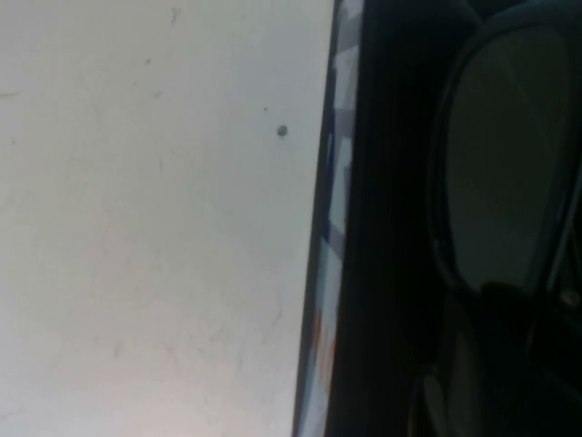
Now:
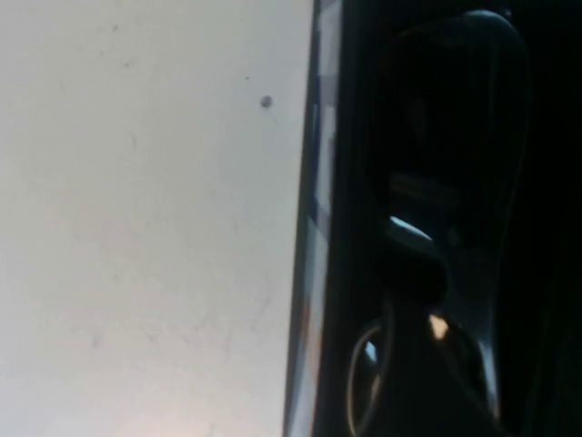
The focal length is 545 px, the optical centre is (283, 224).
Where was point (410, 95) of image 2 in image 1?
[415, 126]
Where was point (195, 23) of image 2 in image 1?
[219, 58]
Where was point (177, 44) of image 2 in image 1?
[202, 77]
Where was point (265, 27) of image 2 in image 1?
[283, 63]
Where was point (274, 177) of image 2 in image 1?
[287, 199]
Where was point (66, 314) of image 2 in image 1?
[90, 325]
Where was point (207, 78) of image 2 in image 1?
[229, 108]
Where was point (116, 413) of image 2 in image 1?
[134, 420]
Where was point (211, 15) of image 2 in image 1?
[234, 51]
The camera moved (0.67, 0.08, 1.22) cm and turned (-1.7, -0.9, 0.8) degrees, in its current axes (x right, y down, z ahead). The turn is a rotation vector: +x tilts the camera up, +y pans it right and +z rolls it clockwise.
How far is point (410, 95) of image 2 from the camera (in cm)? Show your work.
Same point in image 1: (415, 126)
Lens distortion: small
With the camera's turn undone = (415, 126) rotated by (1.7, 0.9, -0.8) degrees = (423, 107)
Parallax in x = 423 − 410 = 13 px
Pixels from centre = 423 − 283 = 140 px
Depth = (focal length × move right − pixels from centre × move ahead) ÷ parallax = (545 × 0.67 − 140 × 1.22) ÷ 13 = (365.15 − 170.8) ÷ 13 = 194.35 ÷ 13 = 14.9 cm
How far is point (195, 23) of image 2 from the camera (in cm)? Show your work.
Same point in image 1: (219, 58)
Lens distortion: small
With the camera's turn undone = (219, 58) rotated by (1.7, 0.9, -0.8) degrees = (225, 41)
Parallax in x = 225 − 195 = 30 px
Pixels from centre = 225 − 283 = -58 px
Depth = (focal length × move right − pixels from centre × move ahead) ÷ parallax = (545 × 0.67 − (-58) × 1.22) ÷ 30 = (365.15 − (-70.76)) ÷ 30 = 435.91 ÷ 30 = 14.5 cm
